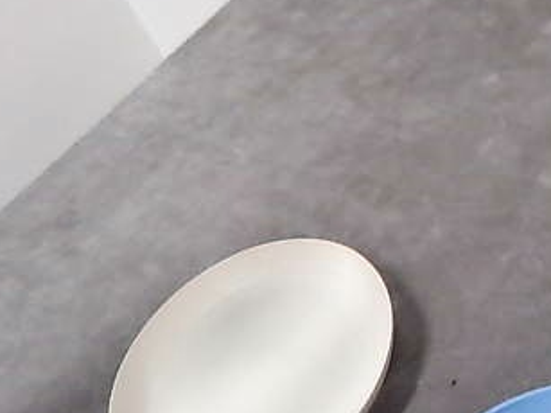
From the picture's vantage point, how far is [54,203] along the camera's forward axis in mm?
803

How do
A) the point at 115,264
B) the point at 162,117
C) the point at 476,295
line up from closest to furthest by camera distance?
1. the point at 476,295
2. the point at 115,264
3. the point at 162,117

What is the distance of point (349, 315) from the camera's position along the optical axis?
516 mm

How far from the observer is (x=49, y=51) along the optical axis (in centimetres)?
131.5

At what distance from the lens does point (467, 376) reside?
45.4cm

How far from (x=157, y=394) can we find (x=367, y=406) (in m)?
0.161

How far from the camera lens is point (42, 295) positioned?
0.704 m

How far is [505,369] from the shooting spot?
44.6 centimetres

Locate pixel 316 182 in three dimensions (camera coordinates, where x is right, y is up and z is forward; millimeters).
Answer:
(33, 19, 653)

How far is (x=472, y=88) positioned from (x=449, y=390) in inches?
11.23

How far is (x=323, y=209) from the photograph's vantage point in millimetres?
625

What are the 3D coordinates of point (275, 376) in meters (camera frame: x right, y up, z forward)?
(0.000, -0.110, 0.521)

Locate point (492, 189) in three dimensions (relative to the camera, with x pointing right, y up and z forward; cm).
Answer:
(15.1, 1.2, 55.6)

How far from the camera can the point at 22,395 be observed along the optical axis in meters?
0.626

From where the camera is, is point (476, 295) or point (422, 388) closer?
point (422, 388)

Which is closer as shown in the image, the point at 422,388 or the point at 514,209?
the point at 422,388

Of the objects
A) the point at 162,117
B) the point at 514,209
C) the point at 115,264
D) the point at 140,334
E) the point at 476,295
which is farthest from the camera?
the point at 162,117

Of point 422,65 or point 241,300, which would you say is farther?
point 422,65

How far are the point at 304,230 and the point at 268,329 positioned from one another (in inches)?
3.70

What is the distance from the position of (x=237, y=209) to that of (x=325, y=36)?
23.0 cm

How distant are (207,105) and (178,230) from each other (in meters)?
0.174

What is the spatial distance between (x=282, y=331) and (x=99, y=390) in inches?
5.77

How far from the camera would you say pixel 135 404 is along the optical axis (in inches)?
21.12
